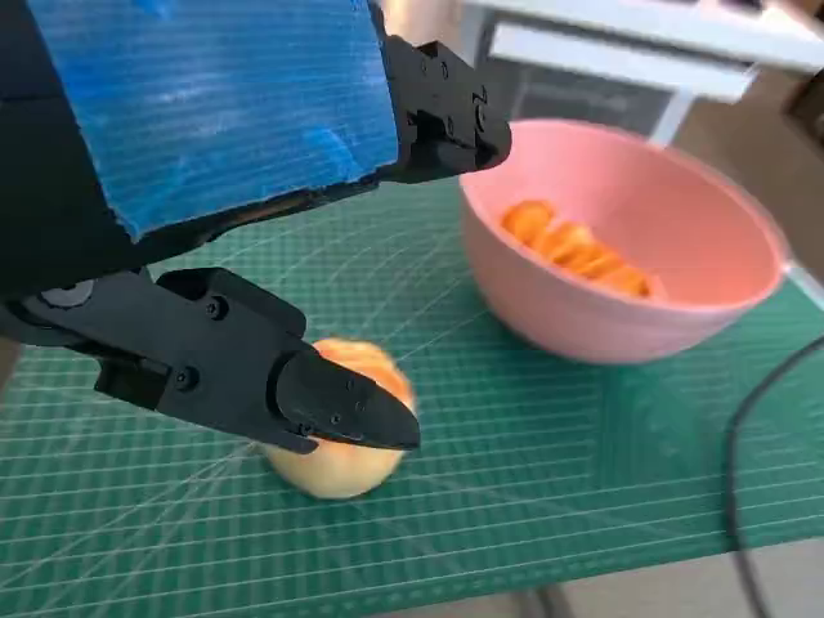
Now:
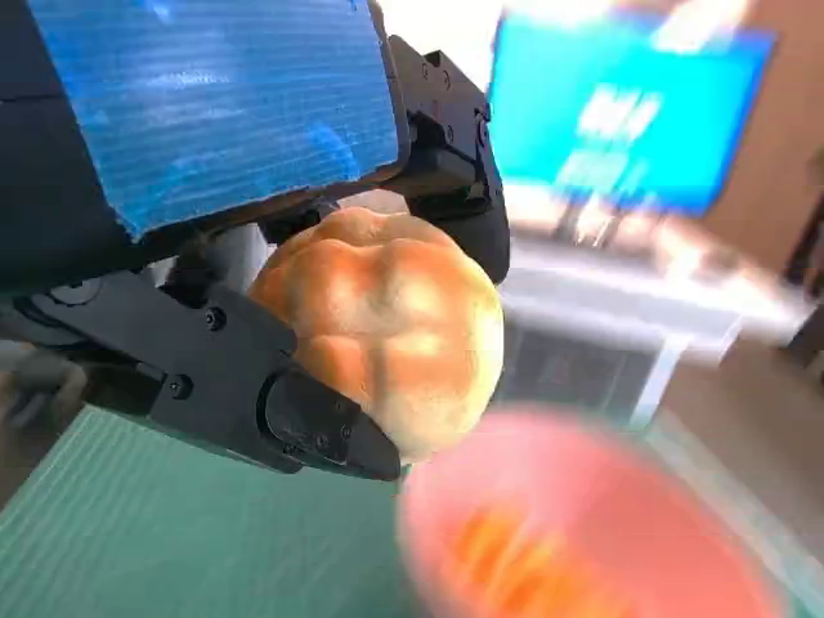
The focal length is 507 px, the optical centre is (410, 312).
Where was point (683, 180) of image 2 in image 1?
out of view
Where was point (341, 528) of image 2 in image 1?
[385, 251]
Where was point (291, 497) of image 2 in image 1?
[334, 229]
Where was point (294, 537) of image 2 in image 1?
[344, 259]
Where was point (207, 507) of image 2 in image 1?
[259, 239]
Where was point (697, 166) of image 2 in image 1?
out of view
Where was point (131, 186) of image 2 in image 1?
on the gripper
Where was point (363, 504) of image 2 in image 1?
[401, 232]
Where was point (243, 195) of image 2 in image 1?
on the gripper
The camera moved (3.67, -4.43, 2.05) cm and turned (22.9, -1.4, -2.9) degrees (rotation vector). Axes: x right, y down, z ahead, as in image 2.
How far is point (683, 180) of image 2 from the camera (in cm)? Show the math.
Same point in image 1: out of view, so can't triangulate
Estimated depth ≈ 103.3 cm
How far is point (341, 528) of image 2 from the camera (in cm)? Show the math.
Same point in image 1: (385, 251)
Lens distortion: small
Corrected for the turn = (385, 251) rotated by (-22.9, 1.4, 2.9) degrees = (395, 457)
Parallax in y = 457 - 528 = -71 px
Pixels from centre = 457 - 312 = 145 px
Depth = (focal length * move down - pixels from centre * move ahead) / parallax = (507 * (-4.43) - 145 * 2.05) / (-71) = (-2246.01 - 297.25) / (-71) = -2543.26 / (-71) = 35.8 cm
